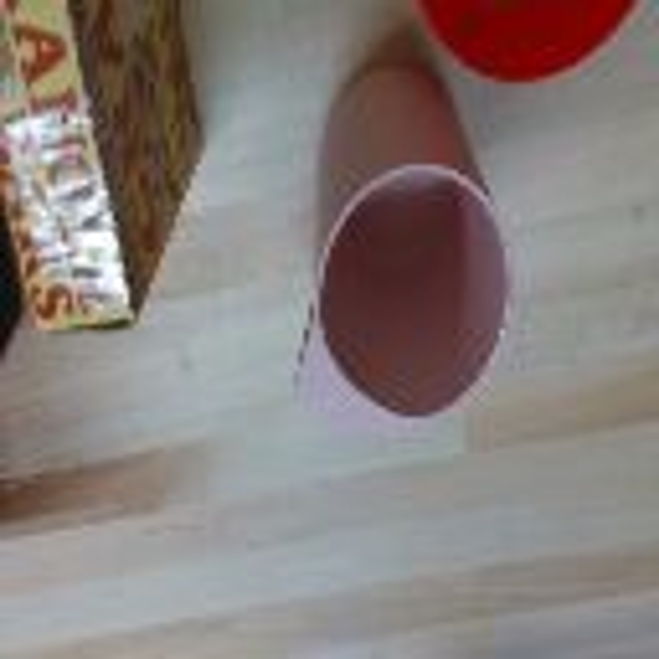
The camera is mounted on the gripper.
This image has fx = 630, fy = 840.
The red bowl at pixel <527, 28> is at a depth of 285 millimetres.
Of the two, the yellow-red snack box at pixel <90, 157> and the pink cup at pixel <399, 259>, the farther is the pink cup.
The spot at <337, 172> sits 263 millimetres from the camera.
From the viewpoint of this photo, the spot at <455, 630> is 448 millimetres away.
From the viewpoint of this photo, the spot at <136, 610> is 442 millimetres away.
